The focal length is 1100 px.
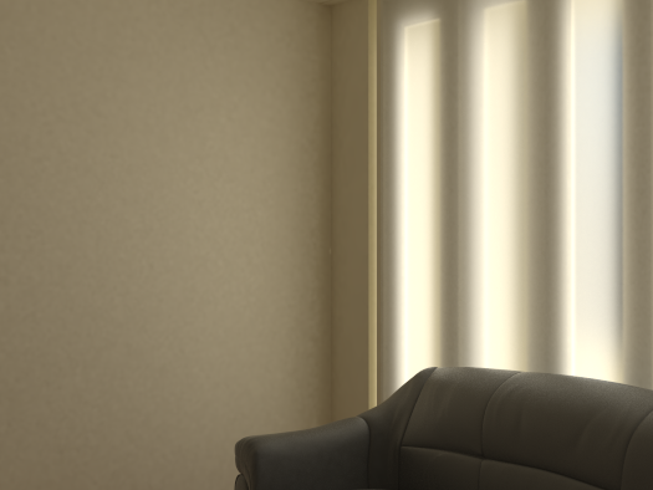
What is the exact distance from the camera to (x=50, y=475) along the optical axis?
4966mm

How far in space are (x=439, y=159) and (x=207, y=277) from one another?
128 cm

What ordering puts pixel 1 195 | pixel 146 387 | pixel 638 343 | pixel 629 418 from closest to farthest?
pixel 629 418
pixel 638 343
pixel 1 195
pixel 146 387

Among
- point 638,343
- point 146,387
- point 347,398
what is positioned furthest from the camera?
point 347,398

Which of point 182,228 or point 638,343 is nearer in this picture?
point 638,343

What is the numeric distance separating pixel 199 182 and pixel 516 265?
5.48 feet

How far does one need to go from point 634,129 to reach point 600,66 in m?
0.30

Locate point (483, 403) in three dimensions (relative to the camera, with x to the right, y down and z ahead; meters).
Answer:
(0.58, 0.58, 4.04)

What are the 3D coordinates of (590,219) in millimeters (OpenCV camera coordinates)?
(992, -96, 4095)

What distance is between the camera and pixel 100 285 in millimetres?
5067

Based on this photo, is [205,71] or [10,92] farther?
[205,71]

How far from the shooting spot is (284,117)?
5549 millimetres

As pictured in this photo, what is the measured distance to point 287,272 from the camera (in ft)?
18.3

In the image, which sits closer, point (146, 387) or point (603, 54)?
point (603, 54)

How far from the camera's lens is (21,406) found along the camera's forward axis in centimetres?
490

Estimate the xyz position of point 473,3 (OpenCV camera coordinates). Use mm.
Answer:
(628, -1035, 4670)

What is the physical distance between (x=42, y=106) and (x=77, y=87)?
0.59 feet

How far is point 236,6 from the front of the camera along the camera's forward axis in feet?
17.7

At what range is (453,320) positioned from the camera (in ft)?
15.8

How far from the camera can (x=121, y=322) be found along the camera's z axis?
5.12 meters

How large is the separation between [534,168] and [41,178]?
215 centimetres

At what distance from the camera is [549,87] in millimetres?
4278

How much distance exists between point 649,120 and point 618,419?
1081 millimetres
